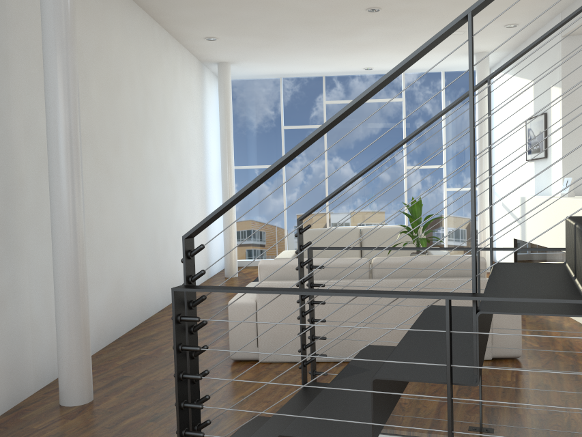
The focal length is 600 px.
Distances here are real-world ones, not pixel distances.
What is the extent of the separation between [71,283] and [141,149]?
208 centimetres

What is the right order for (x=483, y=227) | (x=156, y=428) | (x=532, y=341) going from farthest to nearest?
1. (x=483, y=227)
2. (x=532, y=341)
3. (x=156, y=428)

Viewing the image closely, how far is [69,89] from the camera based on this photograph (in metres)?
2.74

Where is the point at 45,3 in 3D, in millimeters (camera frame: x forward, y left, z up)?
(2706, 1082, 946)

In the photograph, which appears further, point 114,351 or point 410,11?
point 410,11

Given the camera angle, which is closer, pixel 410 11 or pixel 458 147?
pixel 410 11

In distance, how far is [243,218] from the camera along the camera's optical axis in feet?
25.8

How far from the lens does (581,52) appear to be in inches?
198

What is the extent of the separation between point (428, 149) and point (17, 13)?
5622mm

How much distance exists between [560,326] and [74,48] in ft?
11.1

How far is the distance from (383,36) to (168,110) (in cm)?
215

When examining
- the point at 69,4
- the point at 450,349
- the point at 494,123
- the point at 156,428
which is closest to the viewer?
the point at 450,349

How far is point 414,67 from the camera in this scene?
23.8 ft

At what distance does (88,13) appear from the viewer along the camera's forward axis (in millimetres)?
3748

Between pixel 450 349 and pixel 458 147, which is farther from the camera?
pixel 458 147

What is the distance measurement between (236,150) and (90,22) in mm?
4119

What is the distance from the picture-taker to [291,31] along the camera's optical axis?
5.50 meters

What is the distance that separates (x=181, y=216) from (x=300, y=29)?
2045 millimetres

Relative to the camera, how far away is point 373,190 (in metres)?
7.73

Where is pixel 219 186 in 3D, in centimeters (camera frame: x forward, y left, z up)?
(754, 89, 39)

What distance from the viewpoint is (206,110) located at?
6.93 m

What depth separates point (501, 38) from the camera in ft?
19.5

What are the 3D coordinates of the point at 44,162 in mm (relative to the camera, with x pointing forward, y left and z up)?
(3153, 1265, 289)
